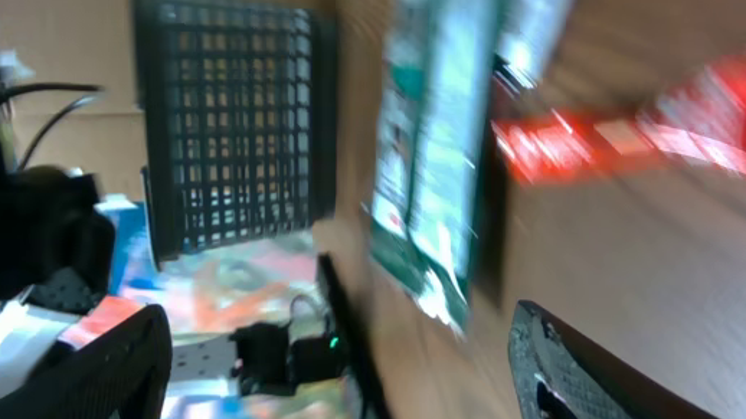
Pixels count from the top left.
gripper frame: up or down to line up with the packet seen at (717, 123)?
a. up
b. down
a.

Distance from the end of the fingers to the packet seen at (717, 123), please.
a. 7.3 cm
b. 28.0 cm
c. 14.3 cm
c.

